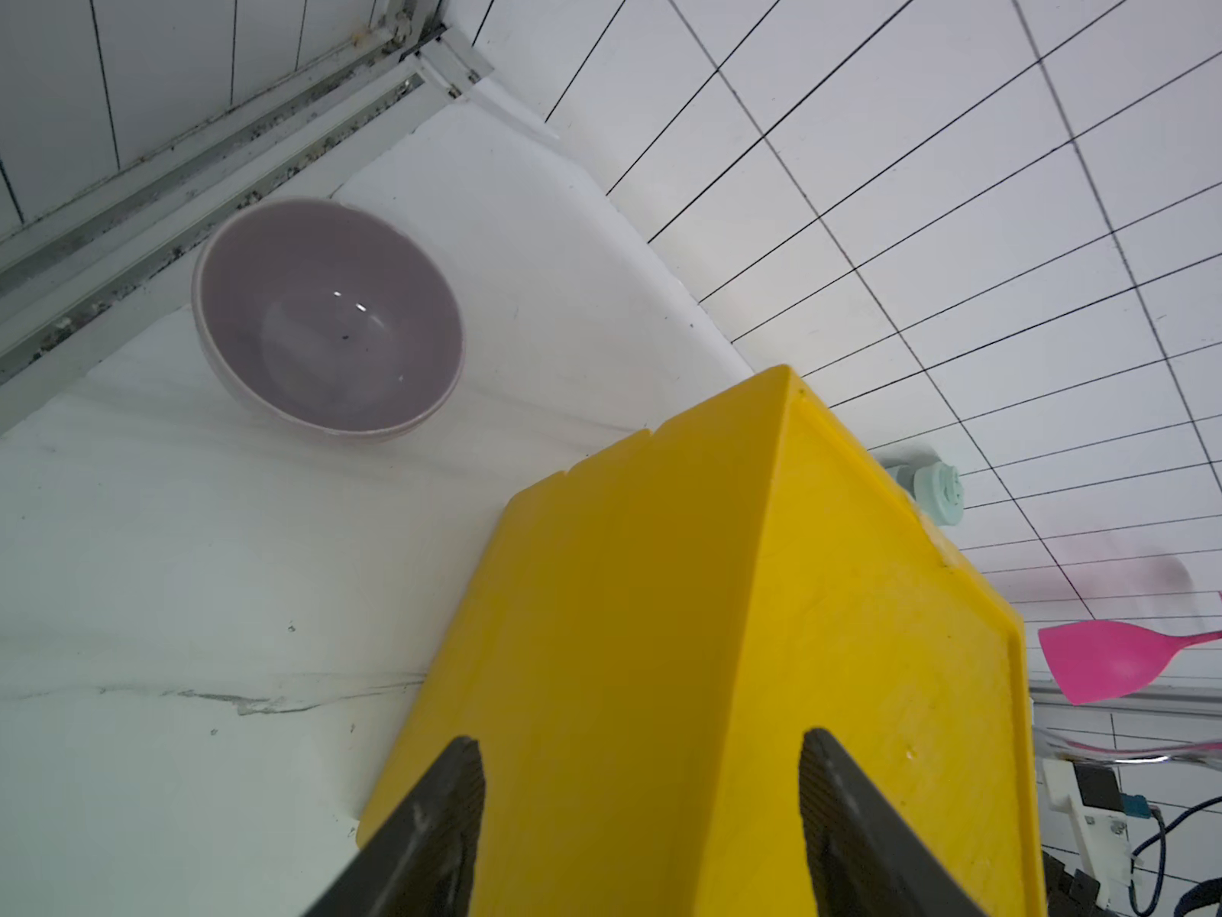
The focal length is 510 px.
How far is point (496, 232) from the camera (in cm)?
39.3
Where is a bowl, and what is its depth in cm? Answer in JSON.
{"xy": [326, 313], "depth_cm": 29.1}
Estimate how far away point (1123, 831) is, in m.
0.377
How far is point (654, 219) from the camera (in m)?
0.488
